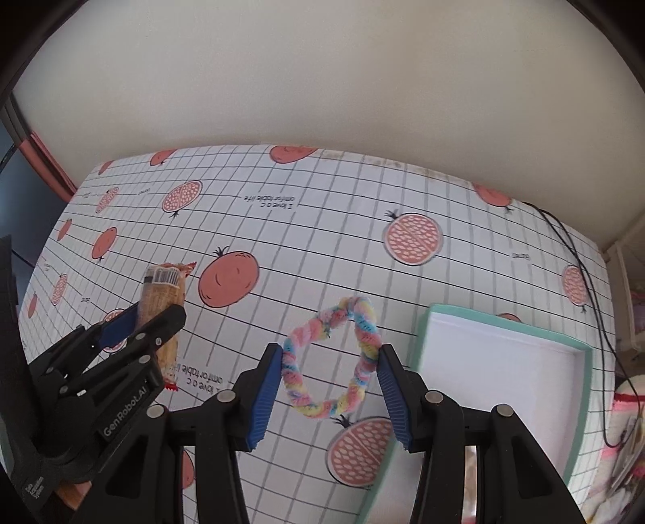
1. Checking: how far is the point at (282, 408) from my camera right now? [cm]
Depth: 19.3cm.
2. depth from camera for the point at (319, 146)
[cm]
37.4cm or so.
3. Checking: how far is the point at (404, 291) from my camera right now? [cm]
22.9cm.
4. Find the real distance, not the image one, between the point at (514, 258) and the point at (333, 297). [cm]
Roughly 22.3cm in a straight line.
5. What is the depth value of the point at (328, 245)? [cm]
Roughly 25.5cm.
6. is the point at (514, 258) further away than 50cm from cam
No
